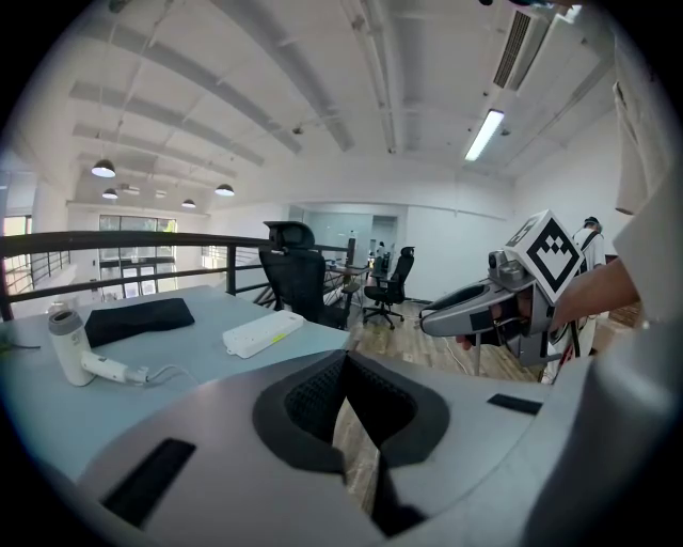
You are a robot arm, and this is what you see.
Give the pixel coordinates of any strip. <264, 333>
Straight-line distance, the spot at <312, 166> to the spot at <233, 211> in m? 3.38 m
